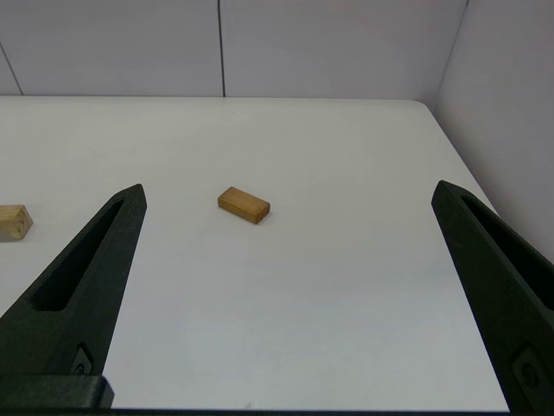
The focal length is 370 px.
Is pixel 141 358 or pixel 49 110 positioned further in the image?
pixel 49 110

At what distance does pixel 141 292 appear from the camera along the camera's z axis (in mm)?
357

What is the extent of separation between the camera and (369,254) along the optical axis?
0.41m

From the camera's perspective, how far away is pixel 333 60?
2.158ft

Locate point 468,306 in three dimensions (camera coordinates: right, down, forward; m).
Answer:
(0.179, 0.093, 0.360)

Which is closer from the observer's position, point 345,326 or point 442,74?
point 345,326

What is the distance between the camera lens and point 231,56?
649 mm

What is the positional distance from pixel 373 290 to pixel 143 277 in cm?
23.1

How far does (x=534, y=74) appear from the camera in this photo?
0.46 metres

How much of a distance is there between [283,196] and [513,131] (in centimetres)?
30.4

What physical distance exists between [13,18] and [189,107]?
0.32 m

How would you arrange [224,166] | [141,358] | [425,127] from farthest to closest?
[425,127] > [224,166] > [141,358]

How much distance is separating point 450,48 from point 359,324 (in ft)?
1.75

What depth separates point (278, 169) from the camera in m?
0.53

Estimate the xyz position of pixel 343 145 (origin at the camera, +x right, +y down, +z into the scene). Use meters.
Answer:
(0.102, -0.096, 0.588)

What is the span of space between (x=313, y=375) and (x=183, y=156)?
36.8 cm

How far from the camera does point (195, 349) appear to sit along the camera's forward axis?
1.031 ft

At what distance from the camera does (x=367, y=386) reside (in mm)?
297

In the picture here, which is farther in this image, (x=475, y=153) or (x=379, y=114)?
(x=379, y=114)

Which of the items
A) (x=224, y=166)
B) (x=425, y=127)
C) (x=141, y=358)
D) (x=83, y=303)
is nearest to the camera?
(x=83, y=303)

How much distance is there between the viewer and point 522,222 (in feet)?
1.54

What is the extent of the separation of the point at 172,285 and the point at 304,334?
13.8 cm

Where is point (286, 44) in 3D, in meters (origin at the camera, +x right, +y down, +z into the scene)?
(0.015, -0.278, 0.638)
